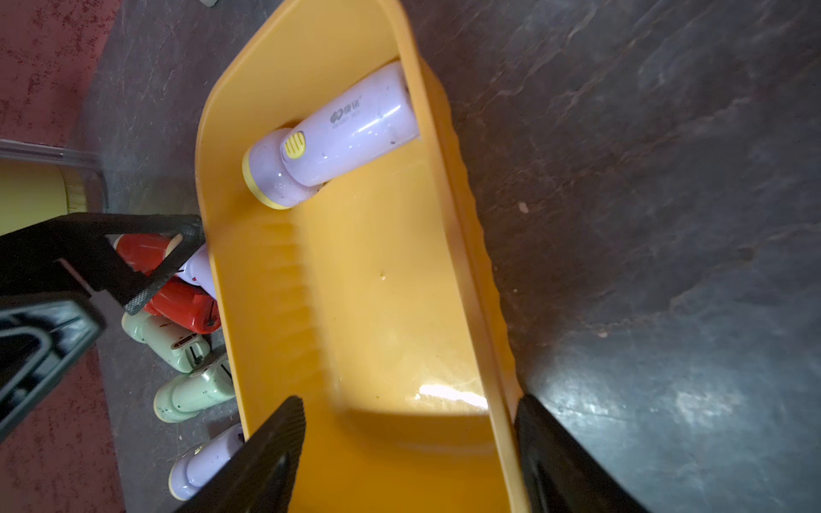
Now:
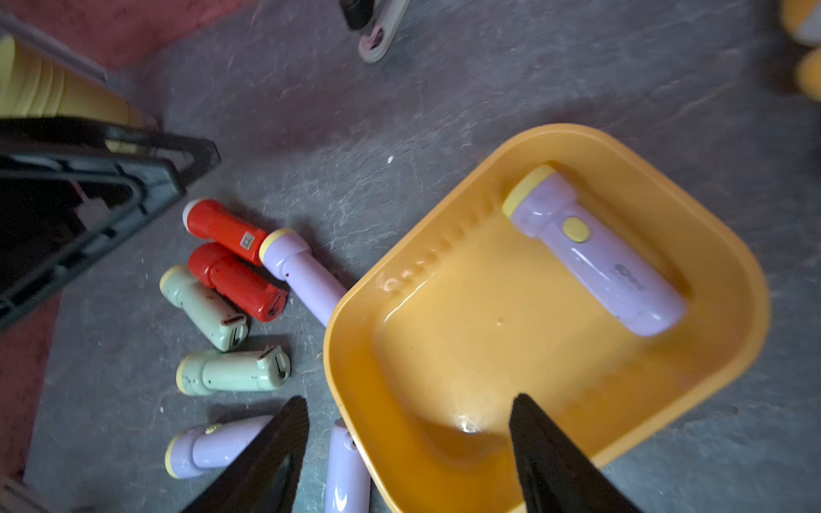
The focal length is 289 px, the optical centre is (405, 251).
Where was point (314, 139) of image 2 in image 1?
[198, 123]
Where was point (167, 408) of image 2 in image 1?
[183, 435]
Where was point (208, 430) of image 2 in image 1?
[196, 450]
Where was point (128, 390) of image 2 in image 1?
[157, 427]
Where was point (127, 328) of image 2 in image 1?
[140, 373]
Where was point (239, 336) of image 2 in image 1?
[200, 354]
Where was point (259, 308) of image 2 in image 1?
[192, 321]
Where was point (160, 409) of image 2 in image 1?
[180, 437]
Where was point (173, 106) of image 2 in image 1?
[104, 154]
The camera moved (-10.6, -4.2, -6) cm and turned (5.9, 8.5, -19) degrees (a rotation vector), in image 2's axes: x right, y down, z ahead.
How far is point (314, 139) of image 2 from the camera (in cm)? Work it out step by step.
Match in image 1: (198, 123)
Lens distortion: small, but non-square pixels can throw off triangulation
Depth ~ 35.0 cm
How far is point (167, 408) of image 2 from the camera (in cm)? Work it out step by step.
Match in image 1: (183, 435)
Lens distortion: small, but non-square pixels can throw off triangulation
Depth ~ 37.4 cm
